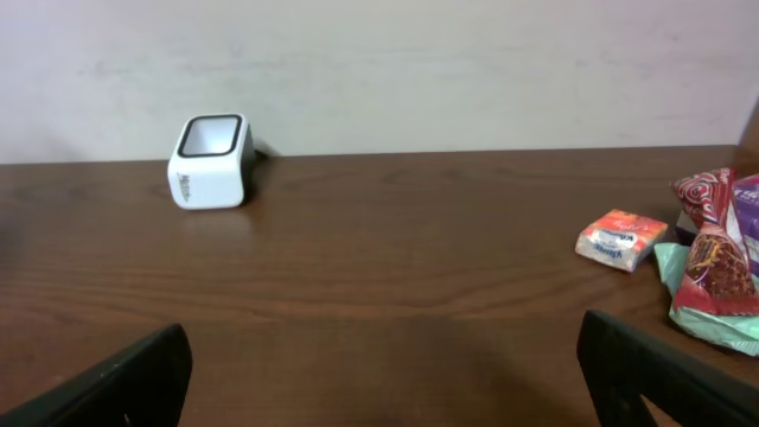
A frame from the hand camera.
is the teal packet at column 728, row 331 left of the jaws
No

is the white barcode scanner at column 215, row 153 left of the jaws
Yes

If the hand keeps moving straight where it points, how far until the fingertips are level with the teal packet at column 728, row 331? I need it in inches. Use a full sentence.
To be level with the teal packet at column 728, row 331, the gripper must still advance 5.5 inches.

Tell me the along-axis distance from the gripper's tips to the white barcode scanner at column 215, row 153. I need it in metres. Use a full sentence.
Along the gripper's pointing direction, the white barcode scanner at column 215, row 153 lies ahead of the fingertips by 0.380 metres.

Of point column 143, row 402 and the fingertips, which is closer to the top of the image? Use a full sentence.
The fingertips are closer to the top edge than point column 143, row 402.

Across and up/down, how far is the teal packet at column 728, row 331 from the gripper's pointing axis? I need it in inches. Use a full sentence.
The sideways and vertical offset from the gripper's axis to the teal packet at column 728, row 331 is 9.8 inches to the right and 4.6 inches down.

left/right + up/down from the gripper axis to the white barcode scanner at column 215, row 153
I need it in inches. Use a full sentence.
The alignment correction needed for the white barcode scanner at column 215, row 153 in the gripper's frame is 7.8 inches to the left and 2.3 inches down.

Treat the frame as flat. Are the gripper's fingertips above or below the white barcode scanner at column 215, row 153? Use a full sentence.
The gripper's fingertips appear below the white barcode scanner at column 215, row 153 in the frame.

